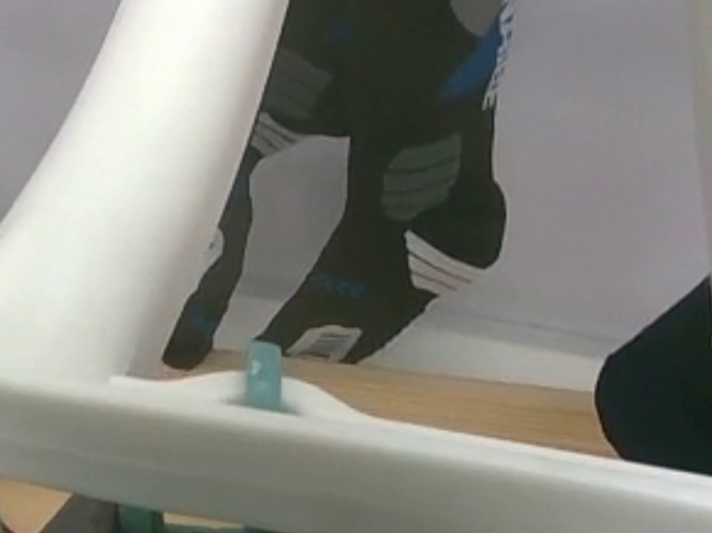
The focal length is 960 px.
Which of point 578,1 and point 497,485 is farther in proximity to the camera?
point 578,1

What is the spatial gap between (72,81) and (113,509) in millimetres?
549

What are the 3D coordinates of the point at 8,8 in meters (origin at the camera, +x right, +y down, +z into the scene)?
(-0.213, -0.160, 0.591)

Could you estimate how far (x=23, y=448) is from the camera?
10.8cm

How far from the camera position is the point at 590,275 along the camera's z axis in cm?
69.9

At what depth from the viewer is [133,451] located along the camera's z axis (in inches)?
4.18

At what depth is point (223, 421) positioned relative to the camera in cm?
10.5

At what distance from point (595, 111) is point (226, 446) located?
1.756 ft

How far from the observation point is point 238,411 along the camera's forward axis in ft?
0.350

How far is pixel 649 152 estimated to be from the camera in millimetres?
626

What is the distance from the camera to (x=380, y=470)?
0.105 metres

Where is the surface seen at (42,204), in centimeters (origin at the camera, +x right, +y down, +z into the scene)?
(-4.5, -0.9, 13.8)

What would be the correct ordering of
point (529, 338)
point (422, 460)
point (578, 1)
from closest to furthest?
point (422, 460), point (578, 1), point (529, 338)

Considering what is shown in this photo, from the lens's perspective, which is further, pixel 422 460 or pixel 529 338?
pixel 529 338

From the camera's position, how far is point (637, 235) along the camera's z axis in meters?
0.671

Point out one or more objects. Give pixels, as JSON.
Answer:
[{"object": "hanger", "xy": [155, 426]}]
